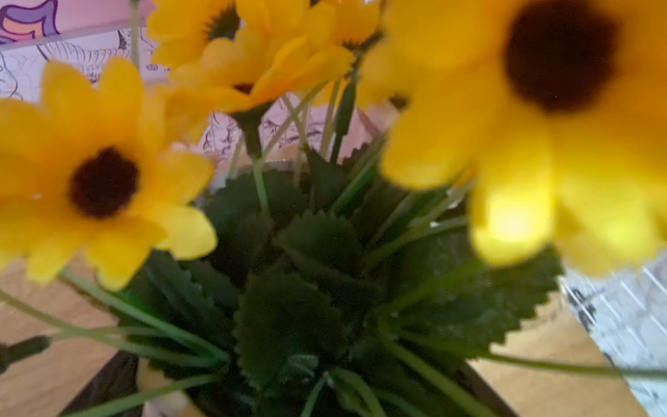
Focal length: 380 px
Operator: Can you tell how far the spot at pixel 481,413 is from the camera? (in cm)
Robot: 8.1 cm
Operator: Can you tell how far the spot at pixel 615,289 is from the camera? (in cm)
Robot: 23.0 cm
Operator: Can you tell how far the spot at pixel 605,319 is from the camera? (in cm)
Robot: 22.1 cm
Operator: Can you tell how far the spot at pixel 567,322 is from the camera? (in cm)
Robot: 20.4 cm
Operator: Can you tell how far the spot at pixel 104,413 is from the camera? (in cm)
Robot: 7.4 cm
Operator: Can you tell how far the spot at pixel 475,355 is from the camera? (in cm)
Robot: 8.4 cm
